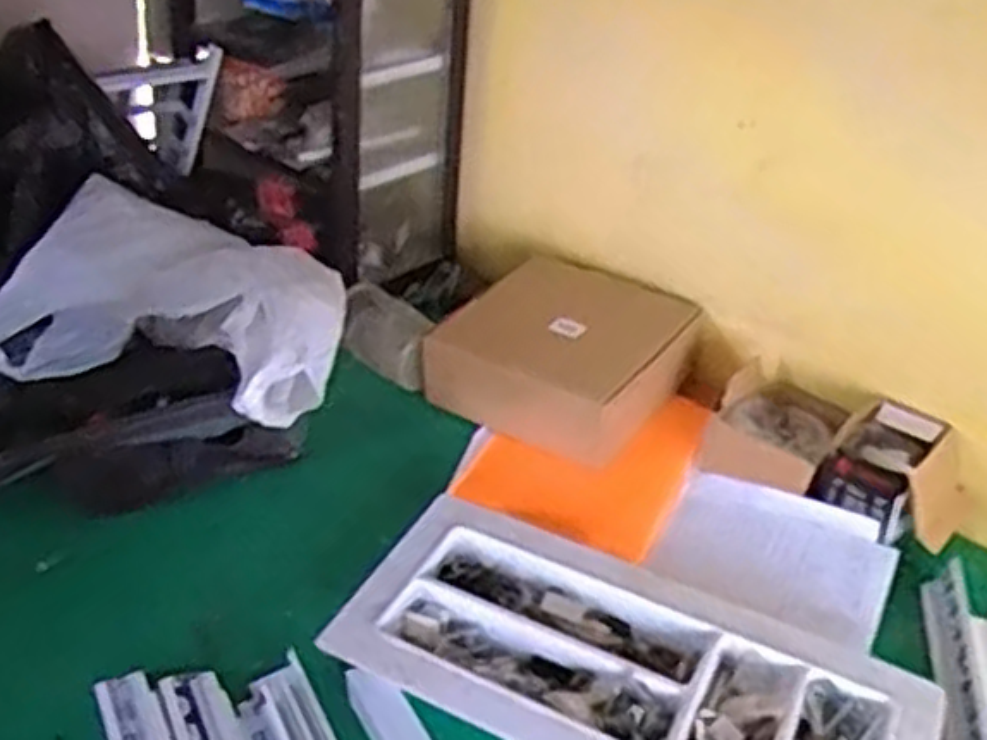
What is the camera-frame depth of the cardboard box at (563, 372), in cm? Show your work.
Edge pixels: (449, 316), (674, 394)
True size across the line of sight: about 30.0 cm
Apparent size = sqrt((674 - 449)^2 + (394 - 316)^2) = 238 px
Focal length: about 1090 px
Distance = focal length * true size / apparent size = 1090 * 30.0 / 238 = 137.4 cm
